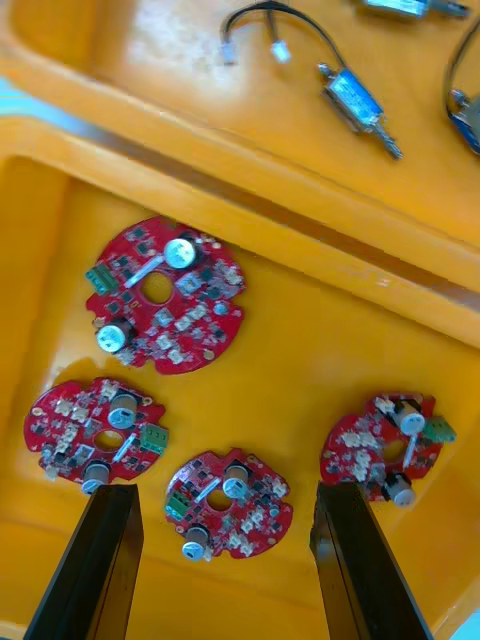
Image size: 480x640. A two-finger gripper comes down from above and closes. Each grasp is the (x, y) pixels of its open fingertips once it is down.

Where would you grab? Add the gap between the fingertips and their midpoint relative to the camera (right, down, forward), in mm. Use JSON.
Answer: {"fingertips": [[69, 484], [165, 424]], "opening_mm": 90, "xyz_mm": [-80, 101, 272]}

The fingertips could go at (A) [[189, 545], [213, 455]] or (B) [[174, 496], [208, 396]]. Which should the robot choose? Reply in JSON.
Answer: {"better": "A", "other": "finger_hits_object"}

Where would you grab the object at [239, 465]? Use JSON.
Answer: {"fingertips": [[207, 461], [291, 528]]}

